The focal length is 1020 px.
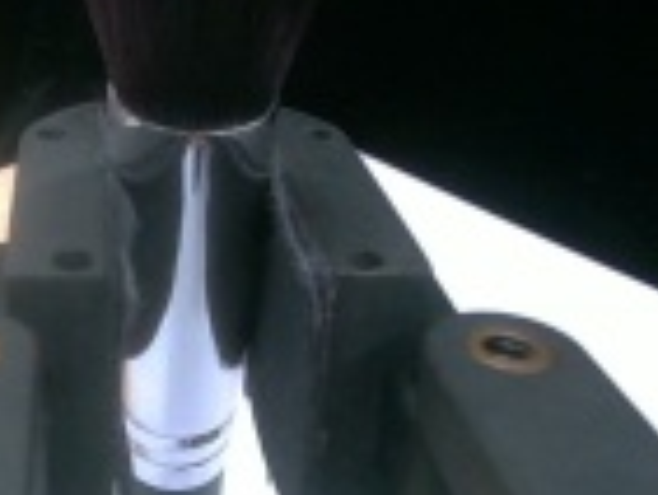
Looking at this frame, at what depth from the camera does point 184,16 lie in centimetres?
7.6

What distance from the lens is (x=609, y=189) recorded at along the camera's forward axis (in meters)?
1.268

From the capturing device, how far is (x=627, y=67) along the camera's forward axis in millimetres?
1216

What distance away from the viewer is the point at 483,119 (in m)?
1.325

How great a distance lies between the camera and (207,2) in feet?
0.248

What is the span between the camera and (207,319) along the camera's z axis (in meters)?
0.090

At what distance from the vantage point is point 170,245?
8.6cm

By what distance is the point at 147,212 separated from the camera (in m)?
0.084

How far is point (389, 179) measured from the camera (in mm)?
645
